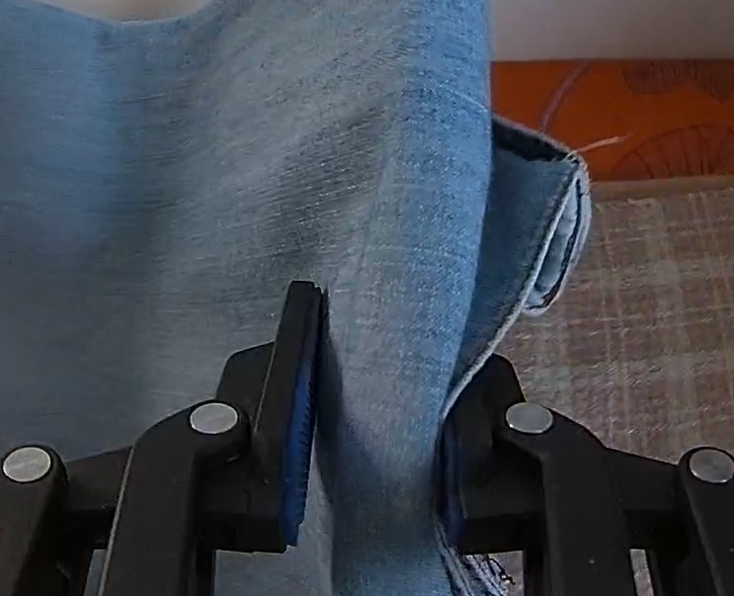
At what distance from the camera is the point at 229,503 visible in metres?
0.072

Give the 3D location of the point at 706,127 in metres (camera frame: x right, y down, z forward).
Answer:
(0.165, -0.074, 0.254)

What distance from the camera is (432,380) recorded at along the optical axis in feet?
0.275

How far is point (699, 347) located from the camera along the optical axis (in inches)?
8.12

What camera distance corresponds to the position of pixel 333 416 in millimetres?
91

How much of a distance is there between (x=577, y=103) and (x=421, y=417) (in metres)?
0.241

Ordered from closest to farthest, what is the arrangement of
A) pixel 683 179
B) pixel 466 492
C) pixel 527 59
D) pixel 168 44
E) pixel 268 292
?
pixel 466 492 → pixel 268 292 → pixel 168 44 → pixel 683 179 → pixel 527 59

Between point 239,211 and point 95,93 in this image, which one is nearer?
point 239,211

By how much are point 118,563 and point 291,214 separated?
0.079 metres

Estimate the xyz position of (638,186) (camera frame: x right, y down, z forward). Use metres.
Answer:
(0.120, -0.044, 0.247)

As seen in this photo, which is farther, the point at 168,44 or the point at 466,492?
the point at 168,44

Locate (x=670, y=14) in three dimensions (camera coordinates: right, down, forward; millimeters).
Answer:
(149, -129, 245)

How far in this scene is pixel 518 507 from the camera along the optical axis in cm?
7.2

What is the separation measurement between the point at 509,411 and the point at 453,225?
0.028 m

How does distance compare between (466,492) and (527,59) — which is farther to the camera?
(527,59)

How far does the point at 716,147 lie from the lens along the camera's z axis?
0.815ft

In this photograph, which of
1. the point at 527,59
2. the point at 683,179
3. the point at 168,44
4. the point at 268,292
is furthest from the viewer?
the point at 527,59

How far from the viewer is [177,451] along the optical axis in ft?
0.246

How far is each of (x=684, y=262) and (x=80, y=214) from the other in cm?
21.8

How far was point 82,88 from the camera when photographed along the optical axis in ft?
0.512

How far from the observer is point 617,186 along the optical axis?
24.9 centimetres
